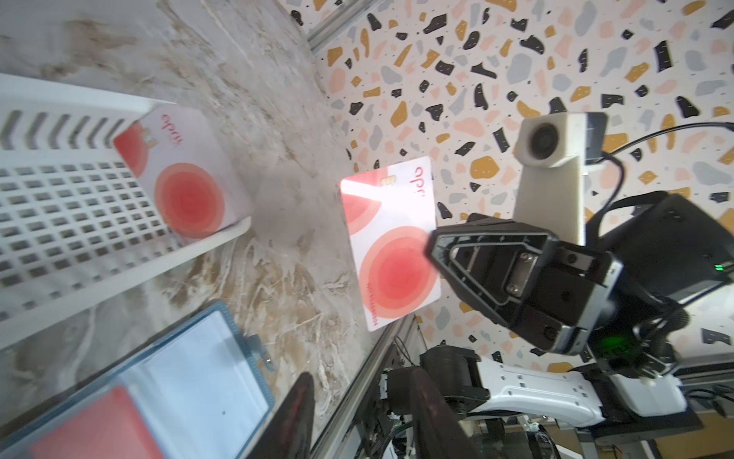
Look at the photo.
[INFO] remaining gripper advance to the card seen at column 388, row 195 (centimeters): 7.0
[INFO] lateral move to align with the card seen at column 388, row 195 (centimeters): right: 1.5
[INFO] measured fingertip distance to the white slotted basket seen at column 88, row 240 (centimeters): 18.7
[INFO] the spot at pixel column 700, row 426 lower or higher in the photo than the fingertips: lower
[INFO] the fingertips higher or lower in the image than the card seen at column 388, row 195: lower
